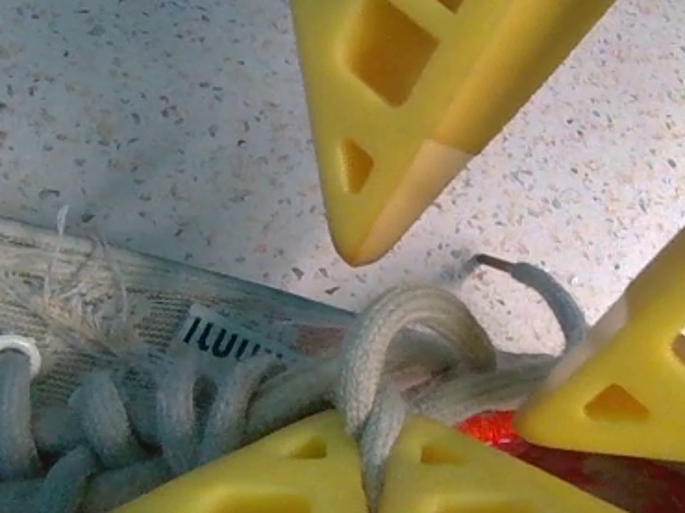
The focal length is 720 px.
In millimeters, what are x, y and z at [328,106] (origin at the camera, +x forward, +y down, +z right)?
(85, -18, -2)

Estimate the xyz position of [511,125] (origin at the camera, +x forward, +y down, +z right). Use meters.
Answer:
(0.240, -0.045, 0.057)

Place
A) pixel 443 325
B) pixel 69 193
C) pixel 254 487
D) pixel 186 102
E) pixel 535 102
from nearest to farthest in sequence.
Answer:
pixel 254 487, pixel 443 325, pixel 69 193, pixel 186 102, pixel 535 102

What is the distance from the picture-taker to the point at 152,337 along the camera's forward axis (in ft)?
0.401

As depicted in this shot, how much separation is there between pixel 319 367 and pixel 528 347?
0.124m

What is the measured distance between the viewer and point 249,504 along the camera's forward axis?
0.074m

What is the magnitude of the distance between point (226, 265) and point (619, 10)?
210 mm

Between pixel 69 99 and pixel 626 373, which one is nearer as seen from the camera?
pixel 626 373

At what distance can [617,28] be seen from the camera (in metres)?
0.286

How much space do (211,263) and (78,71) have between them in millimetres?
64

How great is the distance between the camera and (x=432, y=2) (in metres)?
0.074

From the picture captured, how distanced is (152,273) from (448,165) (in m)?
0.061

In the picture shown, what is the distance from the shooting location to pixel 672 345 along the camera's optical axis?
7.4cm

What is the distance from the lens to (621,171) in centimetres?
25.0

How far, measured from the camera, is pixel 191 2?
21.3 cm

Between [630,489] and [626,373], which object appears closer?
[626,373]

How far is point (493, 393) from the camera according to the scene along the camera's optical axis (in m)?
0.100

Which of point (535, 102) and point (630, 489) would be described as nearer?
point (630, 489)

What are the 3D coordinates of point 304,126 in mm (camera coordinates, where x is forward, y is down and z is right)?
(209, -38, -11)

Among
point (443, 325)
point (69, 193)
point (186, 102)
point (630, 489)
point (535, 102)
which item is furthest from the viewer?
point (535, 102)

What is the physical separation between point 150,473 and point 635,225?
0.643 feet

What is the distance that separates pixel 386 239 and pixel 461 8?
0.033 metres

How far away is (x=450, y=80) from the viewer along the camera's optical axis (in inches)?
2.97
